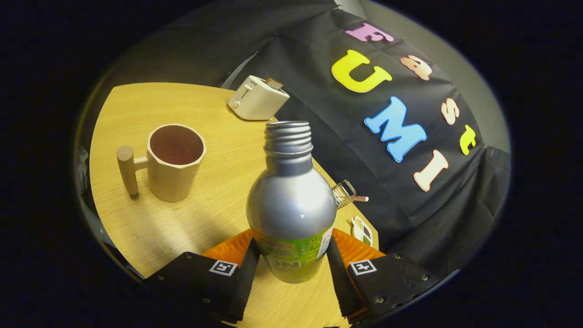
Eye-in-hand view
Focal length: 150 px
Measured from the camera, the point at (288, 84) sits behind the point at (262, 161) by 12.7 inches.
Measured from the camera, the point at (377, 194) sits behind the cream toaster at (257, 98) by 9.1 inches.
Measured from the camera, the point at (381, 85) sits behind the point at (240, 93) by 3.4 inches.
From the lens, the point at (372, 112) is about 25.6 inches away.
